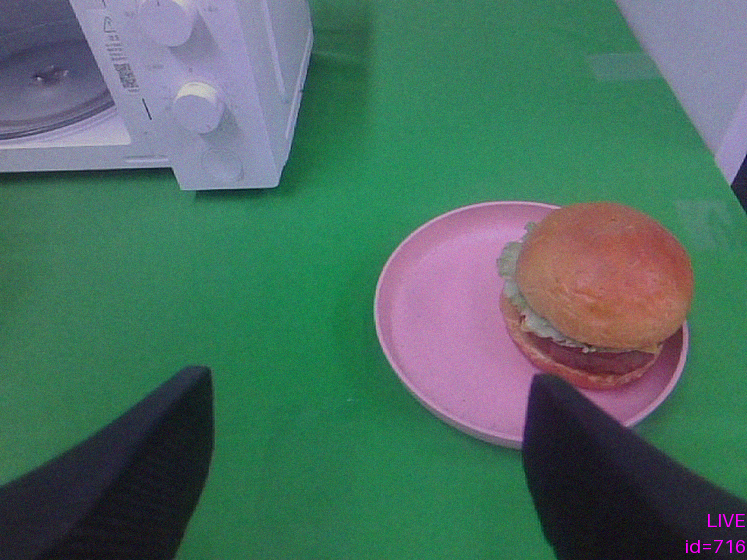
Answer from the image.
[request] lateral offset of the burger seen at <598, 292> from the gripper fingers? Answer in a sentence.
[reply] The lateral offset of the burger seen at <598, 292> from the gripper fingertips is 132 millimeters right.
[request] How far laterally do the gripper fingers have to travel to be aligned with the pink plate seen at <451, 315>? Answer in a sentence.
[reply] The lateral move that lines the hand up with the pink plate seen at <451, 315> is 63 millimeters right.
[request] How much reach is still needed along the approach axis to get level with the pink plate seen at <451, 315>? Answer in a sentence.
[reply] For the fingertips to be even with the pink plate seen at <451, 315>, the arm must advance 288 millimeters.
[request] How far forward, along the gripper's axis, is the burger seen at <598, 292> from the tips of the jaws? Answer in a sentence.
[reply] Counting only the direction the gripper points, the burger seen at <598, 292> is ahead of the jaw tips by 202 millimeters.
